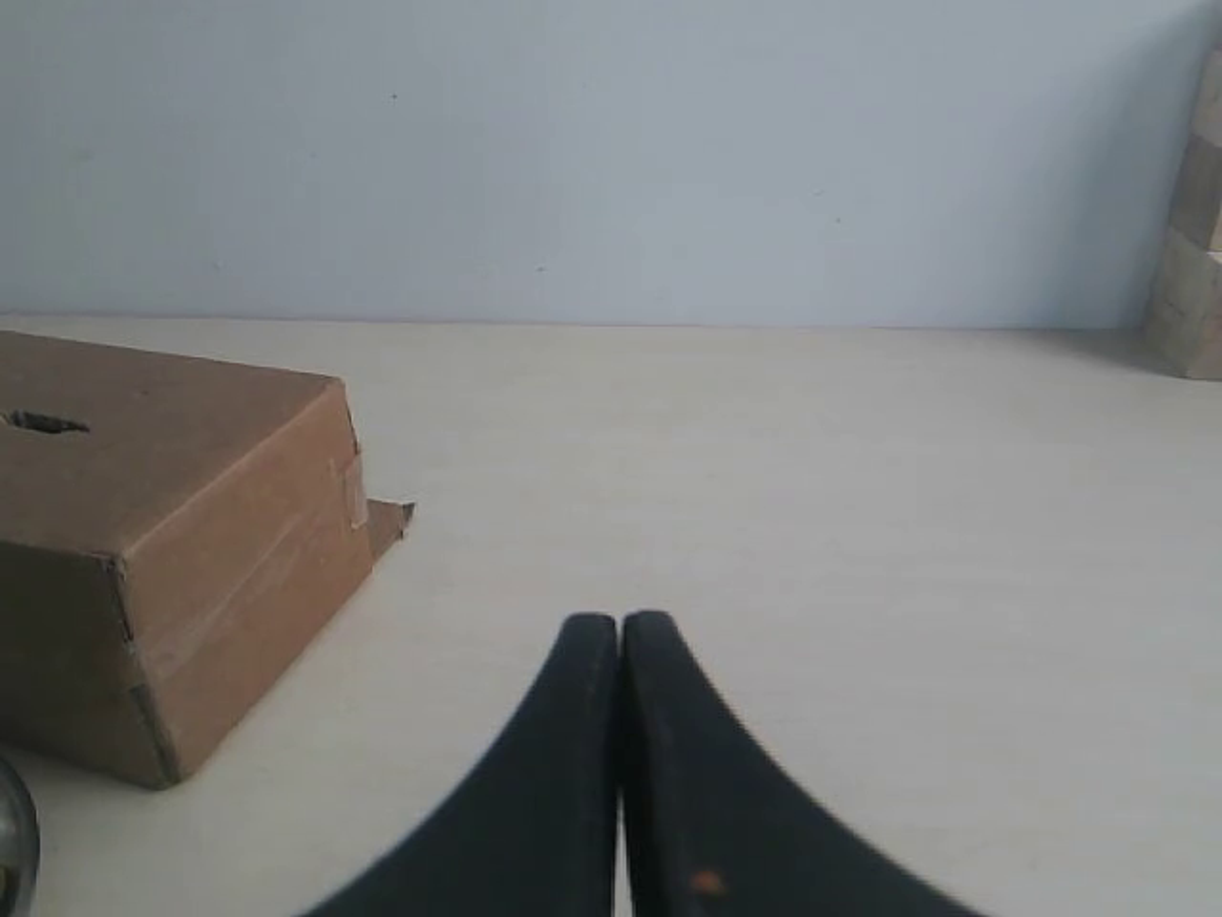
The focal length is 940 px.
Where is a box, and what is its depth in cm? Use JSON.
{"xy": [180, 554], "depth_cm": 31.6}
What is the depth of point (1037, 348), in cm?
63.8
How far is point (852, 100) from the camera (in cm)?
59.6
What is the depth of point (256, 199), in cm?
65.8
